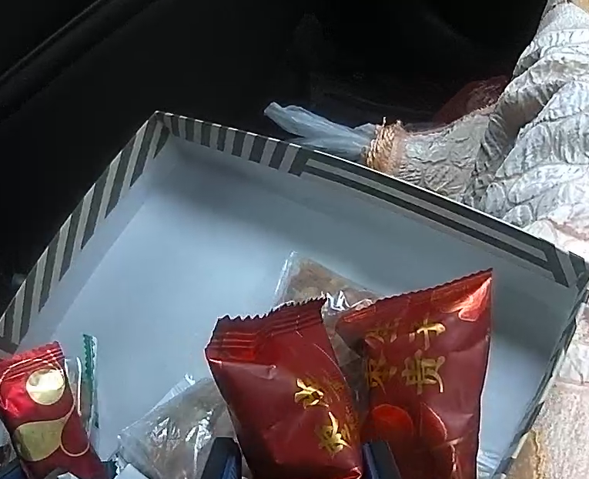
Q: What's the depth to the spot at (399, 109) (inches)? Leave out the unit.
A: 26.6
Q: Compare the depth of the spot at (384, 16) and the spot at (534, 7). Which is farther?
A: spot at (384, 16)
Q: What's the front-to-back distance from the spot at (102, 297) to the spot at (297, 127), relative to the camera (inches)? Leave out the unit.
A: 7.2
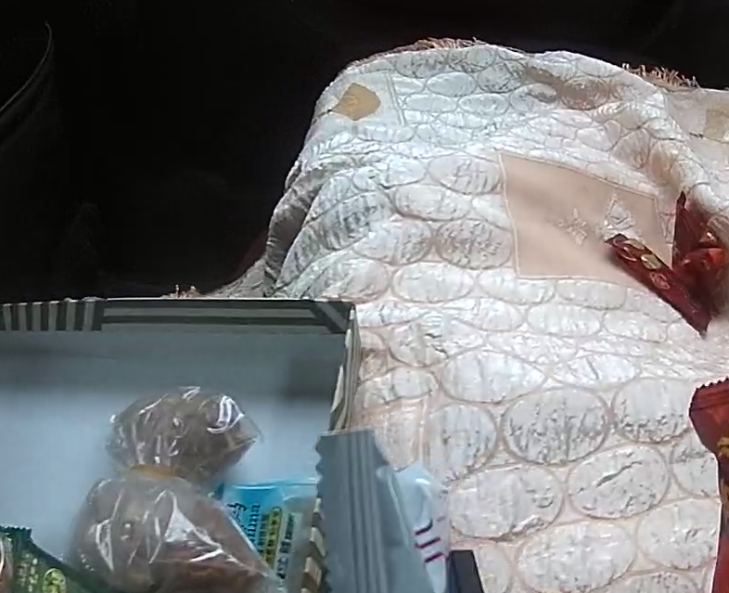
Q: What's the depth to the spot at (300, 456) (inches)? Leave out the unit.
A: 8.8
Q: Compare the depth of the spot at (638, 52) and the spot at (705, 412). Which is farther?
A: spot at (638, 52)
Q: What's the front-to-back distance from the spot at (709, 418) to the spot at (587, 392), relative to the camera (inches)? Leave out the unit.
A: 4.1
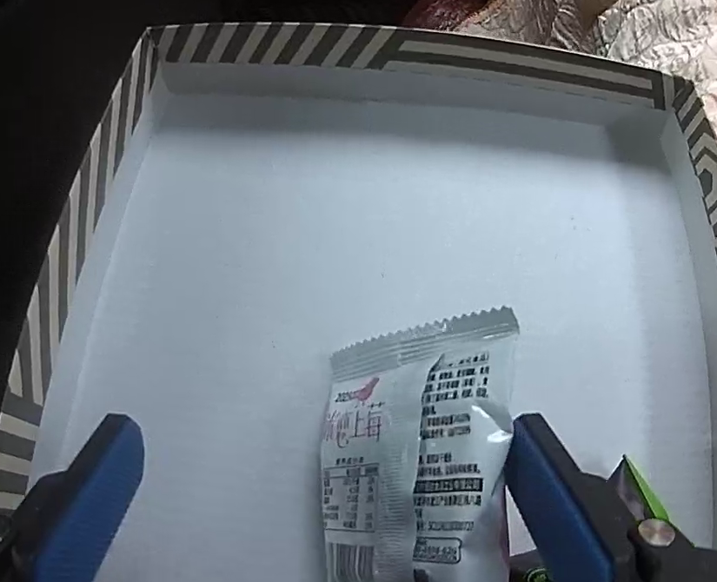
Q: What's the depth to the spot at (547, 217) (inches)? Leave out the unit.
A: 7.2
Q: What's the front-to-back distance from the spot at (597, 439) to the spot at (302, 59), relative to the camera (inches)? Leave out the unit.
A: 1.5
